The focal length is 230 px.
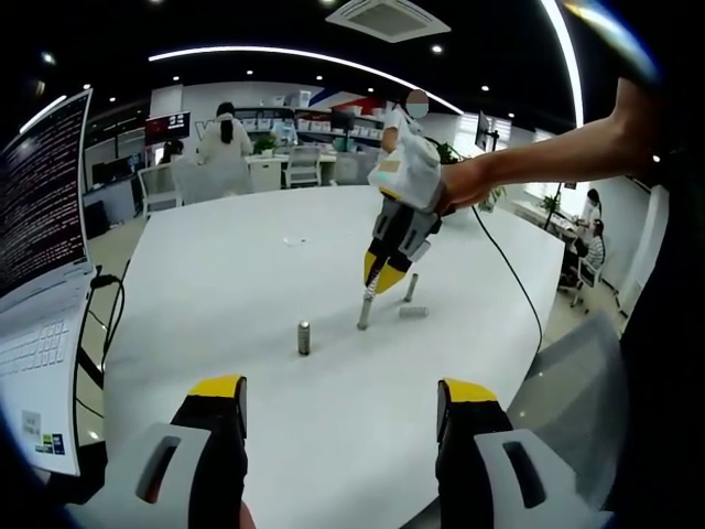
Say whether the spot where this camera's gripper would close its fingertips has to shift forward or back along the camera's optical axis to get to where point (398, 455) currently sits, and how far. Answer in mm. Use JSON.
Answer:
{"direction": "forward", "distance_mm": 80}

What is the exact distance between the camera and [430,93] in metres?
4.062

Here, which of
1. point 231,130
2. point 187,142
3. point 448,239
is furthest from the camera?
point 187,142

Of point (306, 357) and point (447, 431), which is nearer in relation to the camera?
point (447, 431)

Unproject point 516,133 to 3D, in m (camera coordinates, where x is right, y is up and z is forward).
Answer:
(4.097, 3.417, 3.729)

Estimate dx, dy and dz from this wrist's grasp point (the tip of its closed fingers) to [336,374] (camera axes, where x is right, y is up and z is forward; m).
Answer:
(-0.017, -0.072, 0.172)

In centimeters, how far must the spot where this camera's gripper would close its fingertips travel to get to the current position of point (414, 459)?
17.9

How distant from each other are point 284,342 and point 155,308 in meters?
0.272

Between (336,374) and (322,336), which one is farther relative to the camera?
(322,336)

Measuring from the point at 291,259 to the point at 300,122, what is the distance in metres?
5.601

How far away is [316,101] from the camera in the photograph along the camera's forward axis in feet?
15.613

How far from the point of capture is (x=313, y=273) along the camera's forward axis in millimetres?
485

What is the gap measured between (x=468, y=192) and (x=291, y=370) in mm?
327

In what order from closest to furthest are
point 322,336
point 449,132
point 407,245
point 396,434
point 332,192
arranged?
point 396,434 < point 407,245 < point 322,336 < point 332,192 < point 449,132

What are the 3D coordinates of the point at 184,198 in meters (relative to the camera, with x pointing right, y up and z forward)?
(-0.827, 0.388, 0.932)

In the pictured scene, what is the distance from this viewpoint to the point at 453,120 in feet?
15.518

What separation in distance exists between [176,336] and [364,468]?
326 millimetres

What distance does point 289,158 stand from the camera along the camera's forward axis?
2.704m

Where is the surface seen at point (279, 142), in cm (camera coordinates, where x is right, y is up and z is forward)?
(-113.1, 221.5, 333.5)

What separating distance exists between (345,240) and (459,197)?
0.406 meters

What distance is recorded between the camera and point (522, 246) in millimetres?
854

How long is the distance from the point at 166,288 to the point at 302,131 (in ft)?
18.648

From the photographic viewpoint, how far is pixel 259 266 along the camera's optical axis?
48.7cm

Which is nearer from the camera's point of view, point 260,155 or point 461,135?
point 260,155

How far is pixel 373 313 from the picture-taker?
398 millimetres

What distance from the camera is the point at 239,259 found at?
501 millimetres

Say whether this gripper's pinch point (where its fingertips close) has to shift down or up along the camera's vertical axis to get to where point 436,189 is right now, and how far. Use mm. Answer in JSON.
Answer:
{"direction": "up", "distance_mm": 155}
